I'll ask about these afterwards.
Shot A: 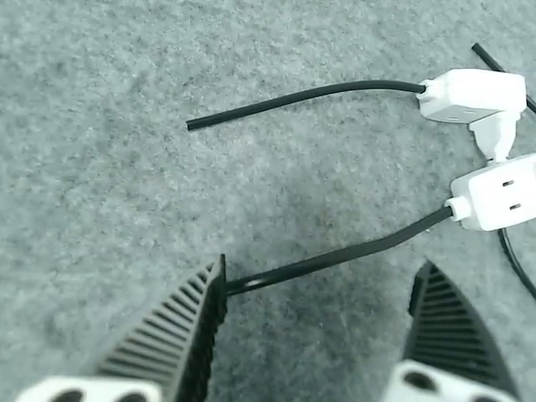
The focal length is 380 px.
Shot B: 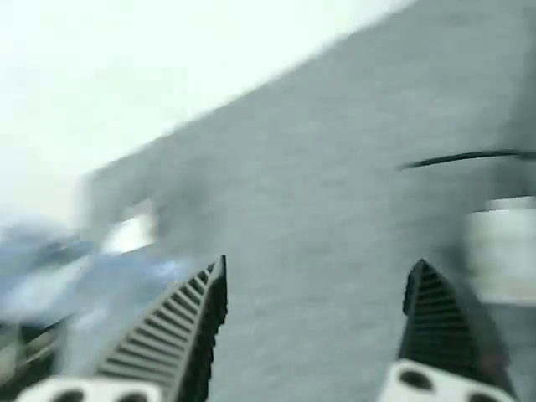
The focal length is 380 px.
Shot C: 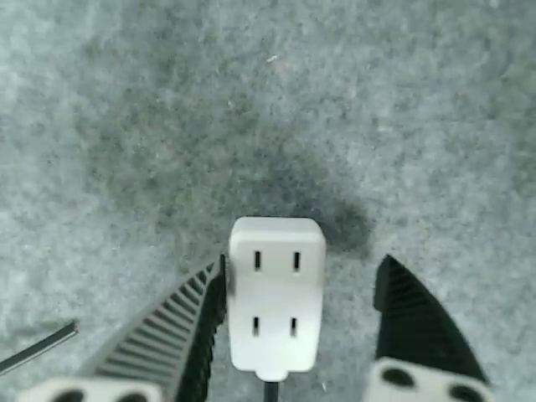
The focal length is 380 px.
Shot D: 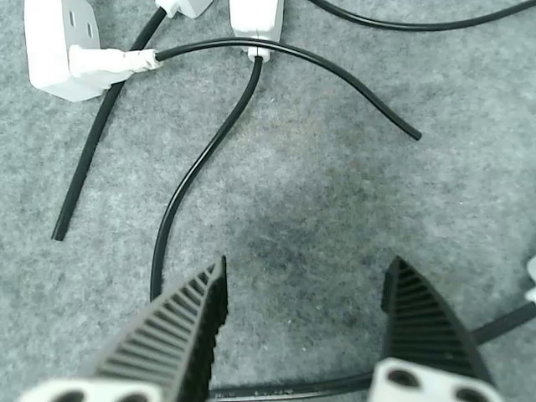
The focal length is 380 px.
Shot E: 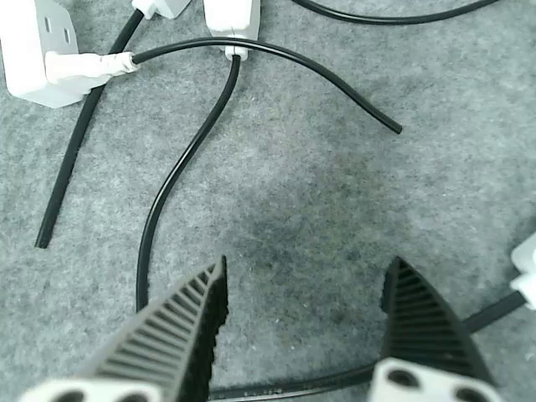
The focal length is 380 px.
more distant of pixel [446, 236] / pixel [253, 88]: pixel [253, 88]
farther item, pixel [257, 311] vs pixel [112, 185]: pixel [112, 185]
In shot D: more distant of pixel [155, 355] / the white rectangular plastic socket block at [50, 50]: the white rectangular plastic socket block at [50, 50]
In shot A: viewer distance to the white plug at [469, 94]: 19.3 cm
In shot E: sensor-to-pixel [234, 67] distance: 16.5 cm
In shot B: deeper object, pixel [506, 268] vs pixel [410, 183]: pixel [410, 183]
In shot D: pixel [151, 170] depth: 18.4 cm
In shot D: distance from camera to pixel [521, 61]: 17.0 cm
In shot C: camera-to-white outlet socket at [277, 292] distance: 11.4 cm
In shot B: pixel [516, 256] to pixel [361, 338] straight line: 10.3 cm
